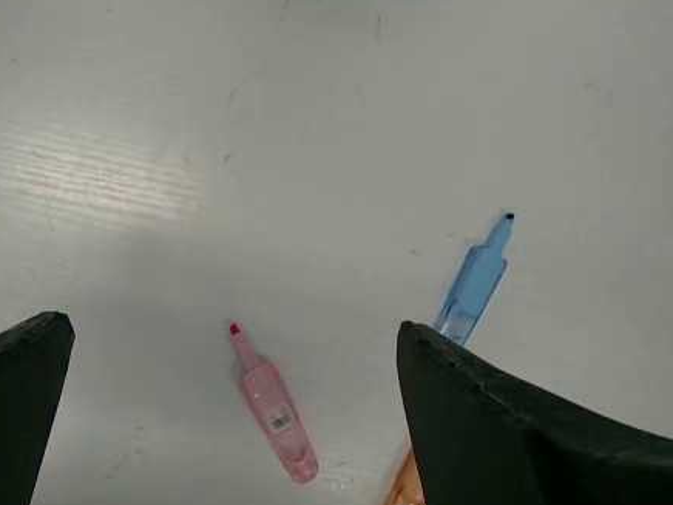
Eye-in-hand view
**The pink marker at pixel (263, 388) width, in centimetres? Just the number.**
2.4

